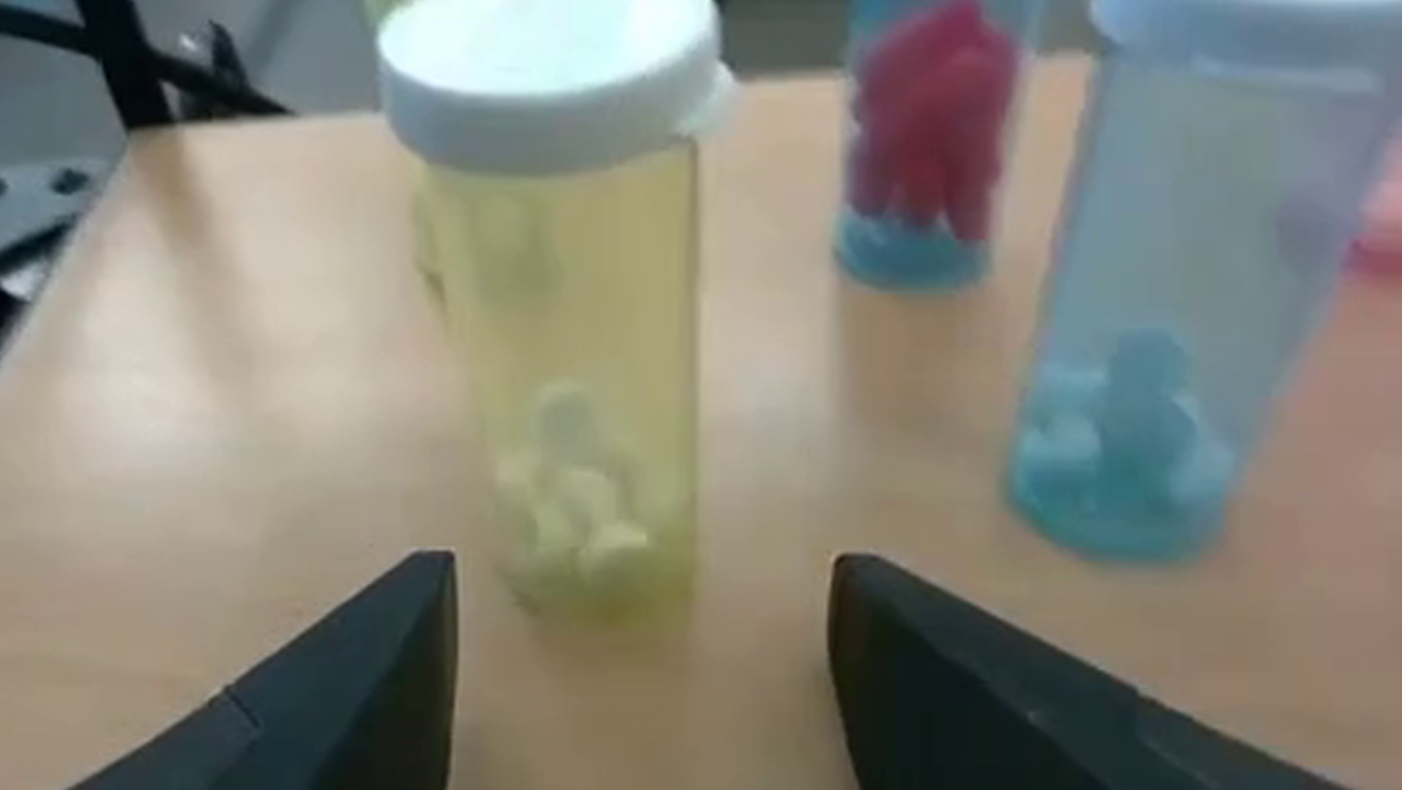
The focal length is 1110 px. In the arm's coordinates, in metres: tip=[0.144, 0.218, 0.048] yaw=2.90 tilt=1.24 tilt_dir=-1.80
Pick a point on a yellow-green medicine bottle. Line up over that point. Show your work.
Yellow-green medicine bottle: pixel (555, 73)
Spot straight below the gripper: (649, 600)
Offset right in the image ≈ -0.008 m
Offset up in the image ≈ 0.003 m
Image right, in the arm's axes = (cos(yaw), sin(yaw)) = (cos(2.90), sin(2.90)) = (-0.971, 0.239)
Image up, in the arm's axes = (-sin(yaw), cos(yaw)) = (-0.239, -0.971)
Move = offset right × image right + offset up × image up = -0.008 × (-0.971, 0.239) + 0.003 × (-0.239, -0.971) = (0.007, -0.005) m
Target = tip + move = (0.144, 0.218) + (0.007, -0.005) = (0.151, 0.213) m
Distance to move = √(0.007² + (-0.005)²) = 0.009 m
Lined up before the move (within 0.02 m)? 0.009 < 0.02, so yes
